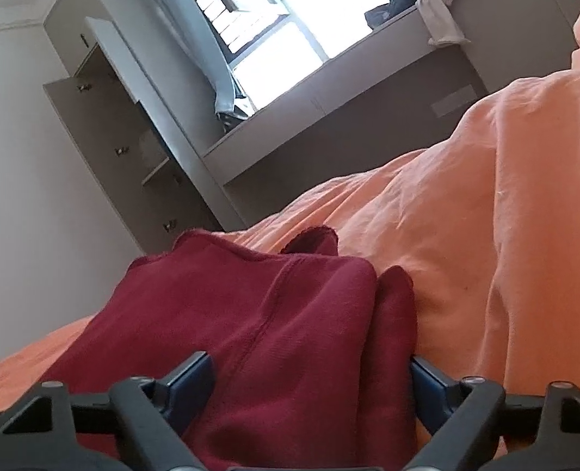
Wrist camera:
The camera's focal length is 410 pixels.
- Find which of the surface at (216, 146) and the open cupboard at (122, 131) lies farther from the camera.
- The open cupboard at (122, 131)
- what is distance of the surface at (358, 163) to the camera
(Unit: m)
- 2.28 meters
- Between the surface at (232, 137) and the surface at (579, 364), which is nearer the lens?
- The surface at (579, 364)
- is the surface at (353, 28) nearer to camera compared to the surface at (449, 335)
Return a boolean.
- False
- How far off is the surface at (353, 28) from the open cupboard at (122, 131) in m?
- 1.58 meters
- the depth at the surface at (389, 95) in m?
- 2.06 meters
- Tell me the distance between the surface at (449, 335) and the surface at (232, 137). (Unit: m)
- 1.92 meters
